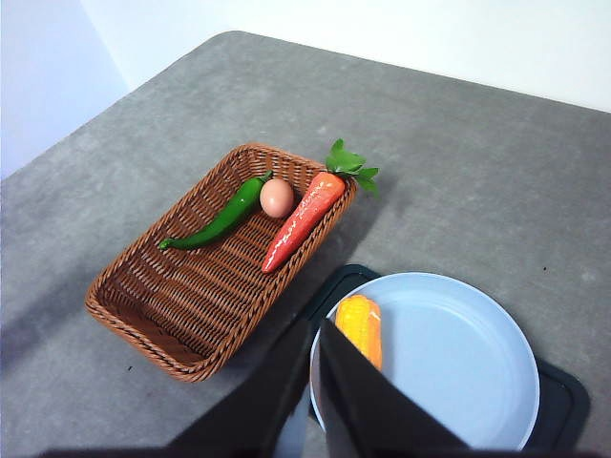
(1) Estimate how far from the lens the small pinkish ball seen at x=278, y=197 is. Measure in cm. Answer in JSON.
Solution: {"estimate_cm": 53.0}
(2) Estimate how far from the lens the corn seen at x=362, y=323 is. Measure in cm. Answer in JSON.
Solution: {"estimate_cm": 39.8}
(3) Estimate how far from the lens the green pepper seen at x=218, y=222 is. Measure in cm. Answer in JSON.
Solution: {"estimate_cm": 53.5}
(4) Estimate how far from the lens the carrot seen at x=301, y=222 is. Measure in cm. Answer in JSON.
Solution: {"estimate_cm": 47.9}
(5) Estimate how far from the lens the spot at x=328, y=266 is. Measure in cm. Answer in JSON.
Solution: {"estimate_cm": 50.6}
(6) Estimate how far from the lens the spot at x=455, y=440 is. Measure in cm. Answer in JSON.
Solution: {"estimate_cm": 6.7}
